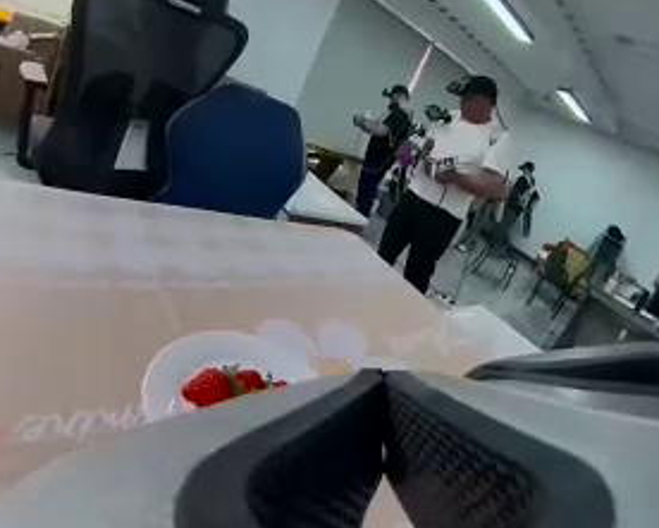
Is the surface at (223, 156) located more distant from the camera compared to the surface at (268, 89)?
no
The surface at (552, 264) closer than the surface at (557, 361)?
no
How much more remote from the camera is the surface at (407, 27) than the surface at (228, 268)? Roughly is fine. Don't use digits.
eleven feet
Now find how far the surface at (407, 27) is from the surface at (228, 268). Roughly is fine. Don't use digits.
fifteen feet
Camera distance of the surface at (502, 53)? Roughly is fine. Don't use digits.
fourteen feet
